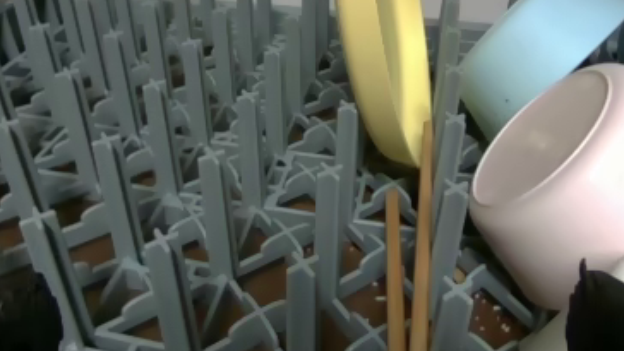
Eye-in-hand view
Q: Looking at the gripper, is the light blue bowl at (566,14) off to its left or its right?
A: Right.
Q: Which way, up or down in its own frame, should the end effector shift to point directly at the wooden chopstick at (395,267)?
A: Down.
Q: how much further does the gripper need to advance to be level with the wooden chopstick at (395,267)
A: 12.7cm.
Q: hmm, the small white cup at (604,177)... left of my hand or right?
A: Right.
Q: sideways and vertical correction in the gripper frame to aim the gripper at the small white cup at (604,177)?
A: Right: 11.3cm / down: 4.3cm.
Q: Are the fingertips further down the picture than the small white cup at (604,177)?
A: Yes.
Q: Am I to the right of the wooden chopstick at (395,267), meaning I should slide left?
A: No.
